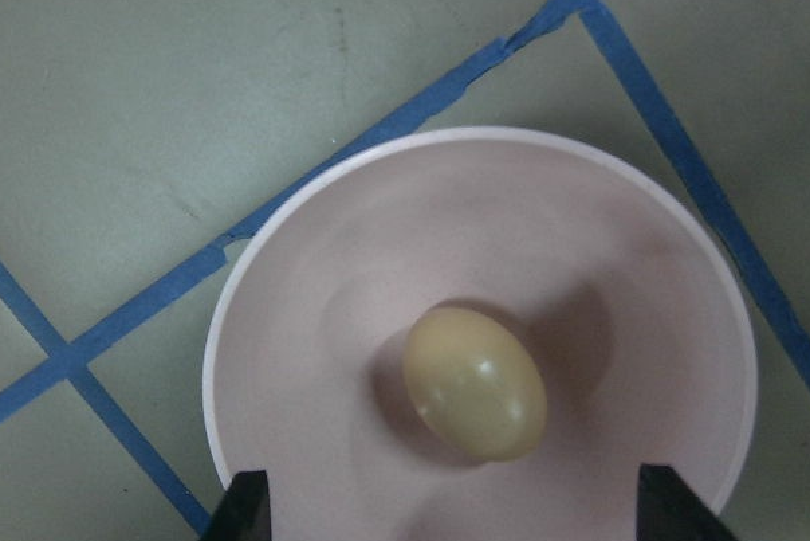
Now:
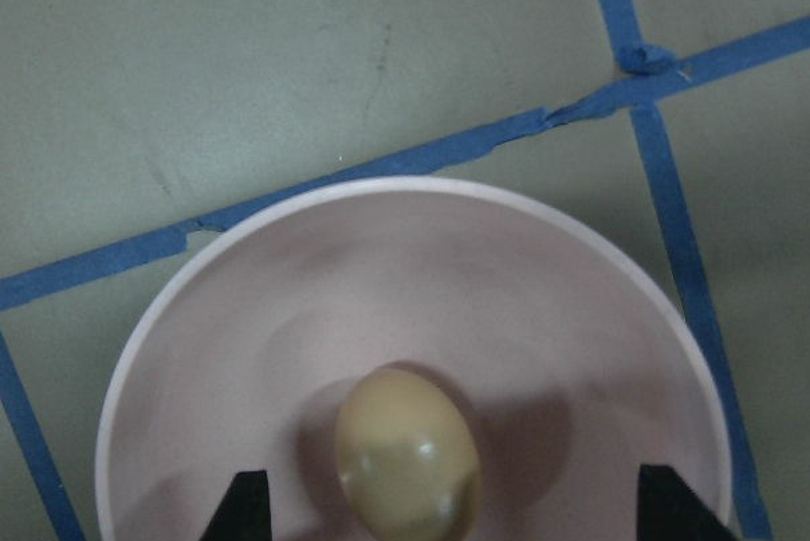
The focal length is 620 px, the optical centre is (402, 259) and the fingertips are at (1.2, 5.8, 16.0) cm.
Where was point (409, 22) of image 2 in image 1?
out of view
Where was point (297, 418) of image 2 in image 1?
[367, 376]
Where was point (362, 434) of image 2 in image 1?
[427, 372]
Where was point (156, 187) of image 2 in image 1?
[184, 216]
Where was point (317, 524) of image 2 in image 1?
[411, 458]
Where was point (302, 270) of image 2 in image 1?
[330, 249]
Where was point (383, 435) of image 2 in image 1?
[444, 368]
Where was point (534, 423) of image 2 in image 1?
[575, 319]
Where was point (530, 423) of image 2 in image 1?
[571, 320]
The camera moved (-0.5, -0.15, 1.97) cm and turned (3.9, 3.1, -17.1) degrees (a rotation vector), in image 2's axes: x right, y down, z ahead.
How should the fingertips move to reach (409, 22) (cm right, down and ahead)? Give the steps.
Match in image 1: out of view, so can't triangulate
Depth by eye ≈ 19.8 cm
Right of the camera = (x − centre x) × depth ÷ focal length = (409 − 402) × 19.8 ÷ 620 = 0.2 cm
Down from the camera = (y − centre y) × depth ÷ focal length = (22 − 259) × 19.8 ÷ 620 = -7.6 cm
Offset = (right, down, depth) − fingertips = (0.2, -7.6, 19.8) − (1.2, 5.8, 16.0) = (-1.0, -13.4, 3.8) cm
Would the fingertips close on that exact spot? no
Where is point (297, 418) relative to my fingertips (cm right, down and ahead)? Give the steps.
Match in image 1: (367, 376)
Lens distortion: small
Corrected for the turn = (367, 376) rotated by (-3.9, -3.1, 17.1) degrees = (293, 400)
Shift in y = 400 − 418 = -18 px
Pixels from centre = 400 − 259 = 141 px
Depth = (focal length × move down − pixels from centre × move ahead) ÷ shift = (620 × (-0.15) − 141 × 1.97) ÷ (-18) = (-93 − 277.77) ÷ (-18) = -370.77 ÷ (-18) = 20.6 cm
Right of the camera = (x − centre x) × depth ÷ focal length = (297 − 402) × 20.6 ÷ 620 = -3.5 cm
Down from the camera = (y − centre y) × depth ÷ focal length = (418 − 259) × 20.6 ÷ 620 = 5.3 cm
Offset = (right, down, depth) − fingertips = (-3.5, 5.3, 20.6) − (1.2, 5.8, 16.0) = (-4.7, -0.5, 4.6) cm
Would the fingertips close on that exact spot? no
